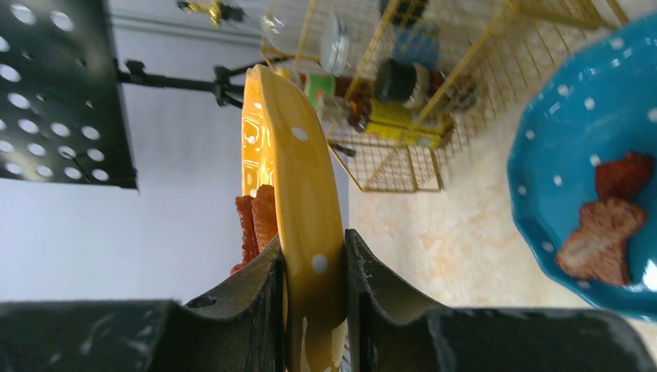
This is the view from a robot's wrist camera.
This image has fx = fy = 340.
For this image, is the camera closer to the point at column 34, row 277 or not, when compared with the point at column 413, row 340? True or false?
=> false
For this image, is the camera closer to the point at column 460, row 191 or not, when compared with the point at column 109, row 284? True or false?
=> true
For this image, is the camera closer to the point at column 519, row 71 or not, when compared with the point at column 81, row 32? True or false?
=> true
